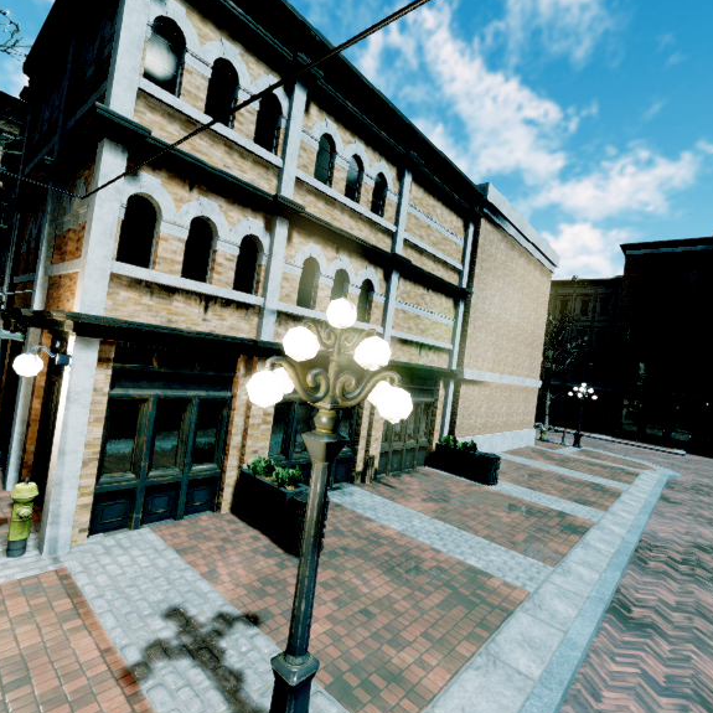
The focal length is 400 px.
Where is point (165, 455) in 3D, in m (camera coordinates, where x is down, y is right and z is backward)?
(1.76, -3.38, -7.14)

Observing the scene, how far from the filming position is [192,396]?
7.25 m

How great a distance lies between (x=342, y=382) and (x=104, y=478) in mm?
5386

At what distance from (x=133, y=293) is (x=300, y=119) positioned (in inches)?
192

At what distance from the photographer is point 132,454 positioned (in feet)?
22.1

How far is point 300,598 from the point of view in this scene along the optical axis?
3087 mm

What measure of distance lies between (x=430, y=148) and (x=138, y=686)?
493 inches

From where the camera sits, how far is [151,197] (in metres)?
6.36

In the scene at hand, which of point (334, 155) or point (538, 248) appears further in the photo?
point (538, 248)

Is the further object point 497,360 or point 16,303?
point 497,360

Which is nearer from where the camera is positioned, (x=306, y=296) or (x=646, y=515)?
(x=306, y=296)

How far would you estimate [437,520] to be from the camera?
8.72m

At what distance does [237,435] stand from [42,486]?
3340 millimetres

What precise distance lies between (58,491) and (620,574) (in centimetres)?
937

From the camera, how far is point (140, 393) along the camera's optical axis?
6594mm

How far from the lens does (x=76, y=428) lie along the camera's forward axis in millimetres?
5734

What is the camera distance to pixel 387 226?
34.7 feet

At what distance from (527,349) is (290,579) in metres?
17.4

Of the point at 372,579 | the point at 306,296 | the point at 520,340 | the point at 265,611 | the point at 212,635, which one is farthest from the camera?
the point at 520,340

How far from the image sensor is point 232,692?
378cm

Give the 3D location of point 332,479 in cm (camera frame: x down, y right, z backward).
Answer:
(313, -58, -1019)

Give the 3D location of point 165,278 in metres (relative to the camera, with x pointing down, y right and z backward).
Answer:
(-1.28, -3.09, -6.51)

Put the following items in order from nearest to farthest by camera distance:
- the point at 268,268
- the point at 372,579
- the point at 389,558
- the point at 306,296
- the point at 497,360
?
1. the point at 372,579
2. the point at 389,558
3. the point at 268,268
4. the point at 306,296
5. the point at 497,360
